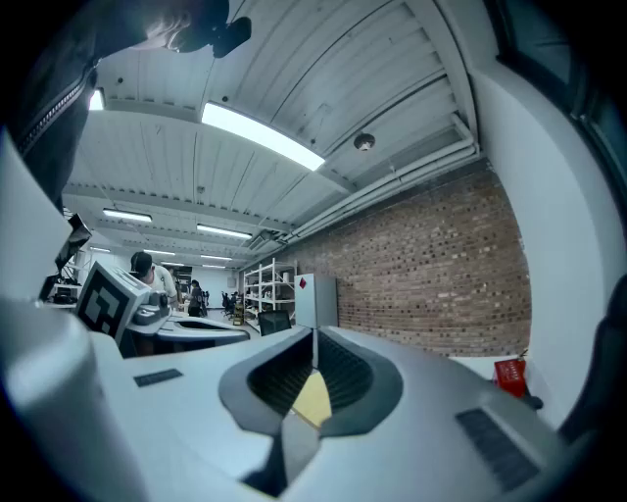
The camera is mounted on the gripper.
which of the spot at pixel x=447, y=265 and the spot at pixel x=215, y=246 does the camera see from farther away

The spot at pixel x=215, y=246.

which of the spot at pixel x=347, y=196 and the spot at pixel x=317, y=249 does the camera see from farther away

The spot at pixel x=317, y=249.

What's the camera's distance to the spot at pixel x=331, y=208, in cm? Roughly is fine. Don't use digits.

Two hundred twenty-six centimetres.

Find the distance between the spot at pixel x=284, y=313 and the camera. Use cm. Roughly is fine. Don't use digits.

Two hundred six centimetres.

